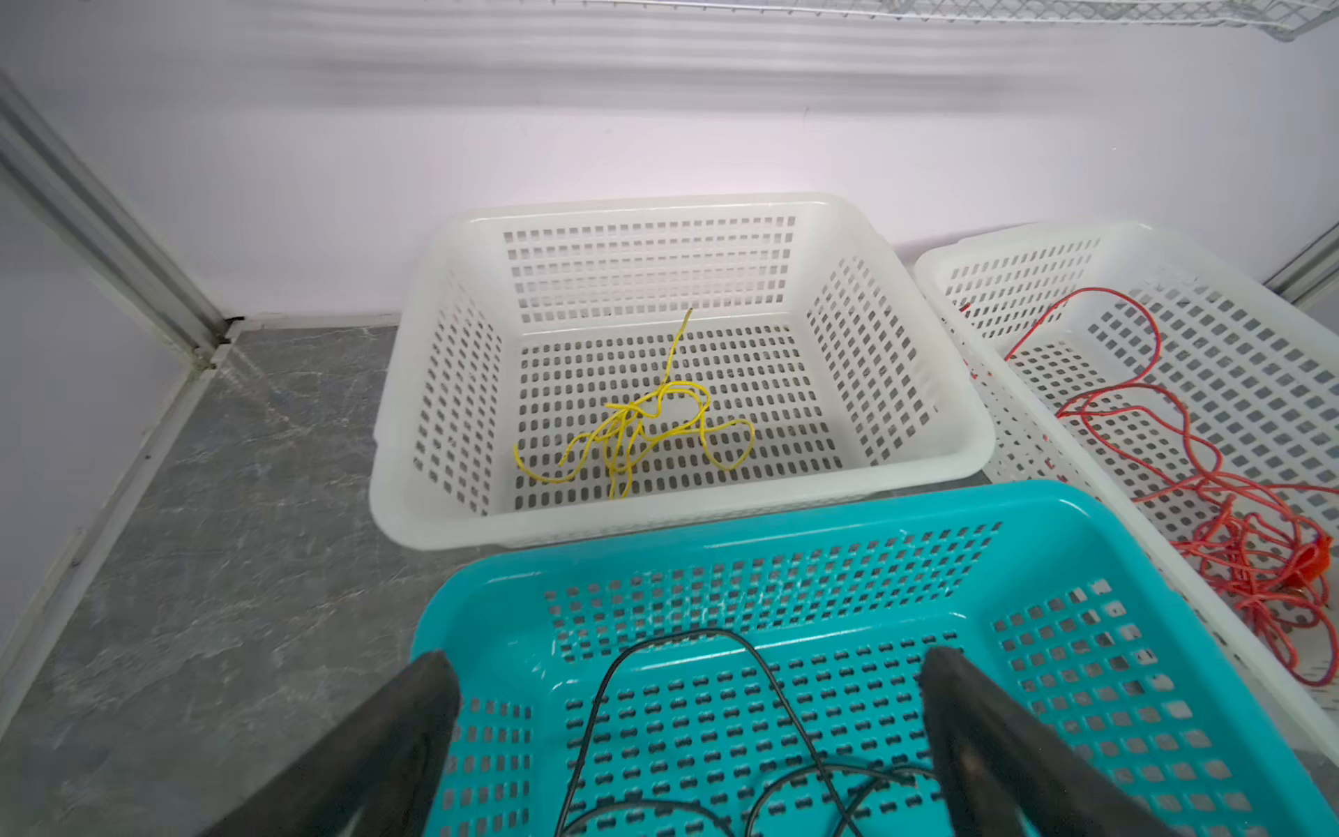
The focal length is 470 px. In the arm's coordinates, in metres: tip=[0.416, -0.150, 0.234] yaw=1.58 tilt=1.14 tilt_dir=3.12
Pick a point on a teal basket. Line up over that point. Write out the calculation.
Teal basket: at (1006, 573)
Where the gripper would land: (652, 769)
Gap right in the picture ≈ 0.211 m
Gap up in the picture ≈ 0.086 m
Picture right, in the arm's axes = (cos(yaw), sin(yaw)) = (cos(1.58), sin(1.58)) = (-0.009, 1.000)
Picture up, in the arm's axes = (-sin(yaw), cos(yaw)) = (-1.000, -0.009)
Move = gap right * picture right + gap up * picture up = 0.211 * (-0.009, 1.000) + 0.086 * (-1.000, -0.009) = (-0.088, 0.210) m
Goal = tip + move = (0.416, -0.150) + (-0.088, 0.210) = (0.328, 0.060) m
Distance to move = sqrt((-0.088)^2 + 0.210^2) = 0.228 m
Lined up before the move (within 0.02 m)? 0.228 >= 0.02, so no
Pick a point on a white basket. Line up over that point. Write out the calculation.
White basket: at (551, 294)
Where the gripper would land: (652, 769)
Gap right in the picture ≈ -0.099 m
Gap up in the picture ≈ 0.322 m
Picture right, in the arm's axes = (cos(yaw), sin(yaw)) = (cos(1.58), sin(1.58)) = (-0.009, 1.000)
Picture up, in the arm's axes = (-sin(yaw), cos(yaw)) = (-1.000, -0.009)
Move = gap right * picture right + gap up * picture up = -0.099 * (-0.009, 1.000) + 0.322 * (-1.000, -0.009) = (-0.321, -0.102) m
Goal = tip + move = (0.416, -0.150) + (-0.321, -0.102) = (0.095, -0.252) m
Distance to move = sqrt((-0.321)^2 + (-0.102)^2) = 0.337 m
Lined up before the move (within 0.02 m)? 0.337 >= 0.02, so no
